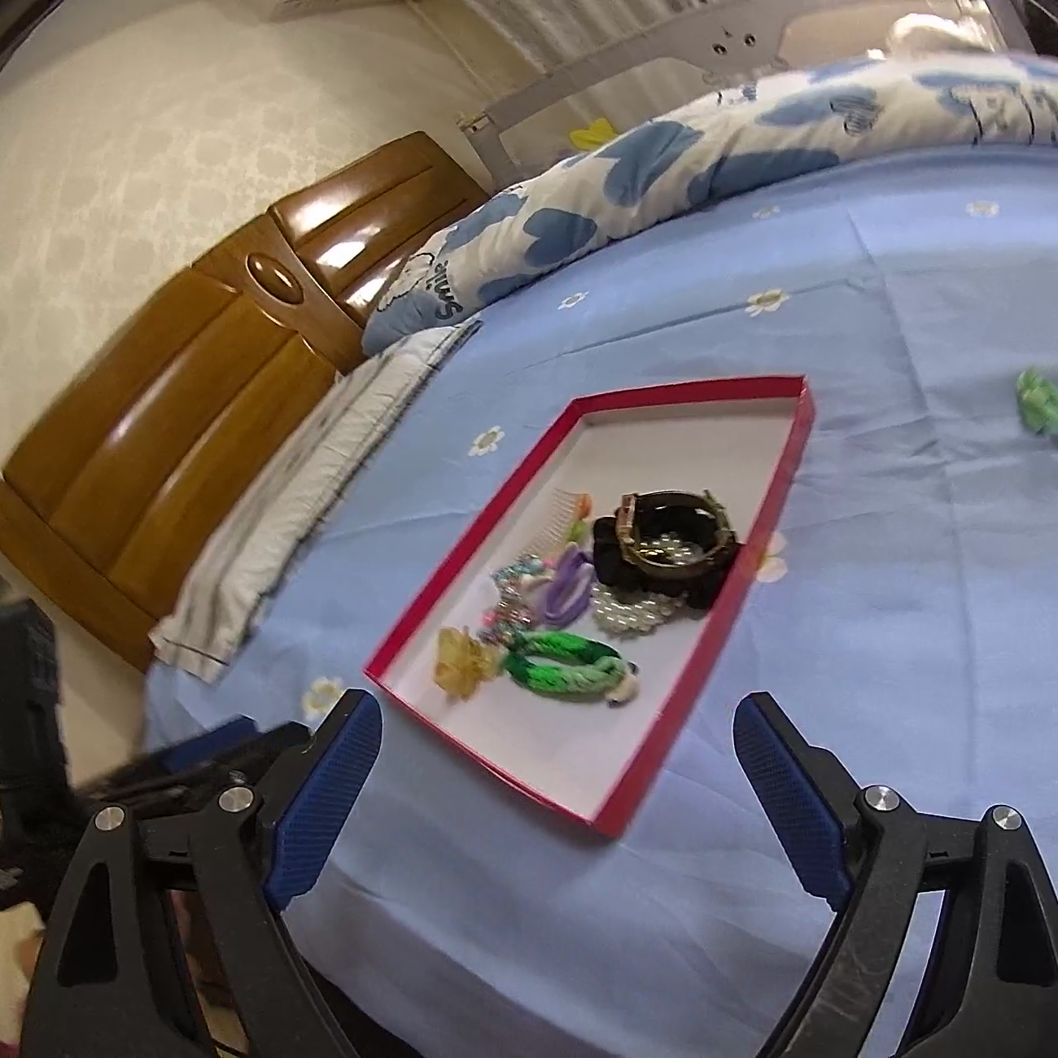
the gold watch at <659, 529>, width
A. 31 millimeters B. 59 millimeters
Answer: B. 59 millimeters
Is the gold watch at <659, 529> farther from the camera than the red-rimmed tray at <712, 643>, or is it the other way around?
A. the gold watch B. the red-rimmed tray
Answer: A. the gold watch
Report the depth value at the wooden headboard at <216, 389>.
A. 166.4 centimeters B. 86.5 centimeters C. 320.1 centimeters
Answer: B. 86.5 centimeters
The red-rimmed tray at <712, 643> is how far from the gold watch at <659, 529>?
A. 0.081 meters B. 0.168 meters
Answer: A. 0.081 meters
